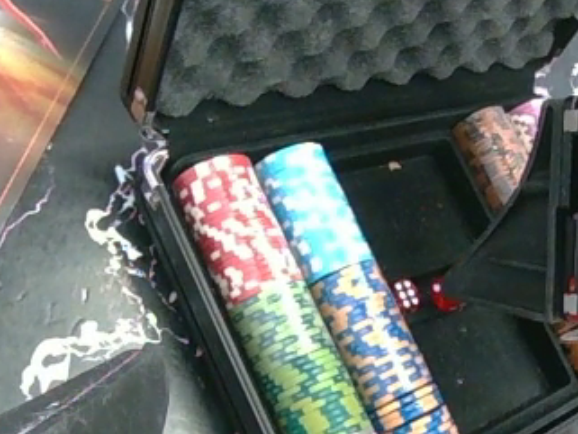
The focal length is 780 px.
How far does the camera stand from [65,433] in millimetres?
110

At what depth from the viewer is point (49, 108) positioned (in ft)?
1.29

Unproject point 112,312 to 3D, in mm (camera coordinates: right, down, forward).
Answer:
(-79, 44, 368)

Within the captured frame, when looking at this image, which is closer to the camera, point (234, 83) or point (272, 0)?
point (272, 0)

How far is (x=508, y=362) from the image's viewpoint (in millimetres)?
440

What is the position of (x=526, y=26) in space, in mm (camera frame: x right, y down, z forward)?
(150, -120, 483)

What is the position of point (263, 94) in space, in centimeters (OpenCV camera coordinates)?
(-1.1, -6.2, 40.8)

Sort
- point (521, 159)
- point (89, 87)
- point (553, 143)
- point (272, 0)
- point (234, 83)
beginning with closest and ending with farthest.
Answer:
point (553, 143) < point (272, 0) < point (234, 83) < point (89, 87) < point (521, 159)

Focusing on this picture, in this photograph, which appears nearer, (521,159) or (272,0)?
(272,0)

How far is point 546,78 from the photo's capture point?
593mm

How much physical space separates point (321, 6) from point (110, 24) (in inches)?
4.80

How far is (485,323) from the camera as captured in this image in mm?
446

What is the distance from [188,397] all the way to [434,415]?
115mm

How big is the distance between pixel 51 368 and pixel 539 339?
26.9 cm

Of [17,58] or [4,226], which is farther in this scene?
[17,58]

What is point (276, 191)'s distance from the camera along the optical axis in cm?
39.0

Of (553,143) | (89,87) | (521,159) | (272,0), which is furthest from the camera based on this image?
(521,159)

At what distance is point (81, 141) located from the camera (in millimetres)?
403

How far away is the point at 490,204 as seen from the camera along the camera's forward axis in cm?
46.4

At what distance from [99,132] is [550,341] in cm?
27.3

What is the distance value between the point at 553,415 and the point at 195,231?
0.21 meters

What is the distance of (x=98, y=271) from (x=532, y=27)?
0.30 meters

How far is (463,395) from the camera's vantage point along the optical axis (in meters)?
0.42
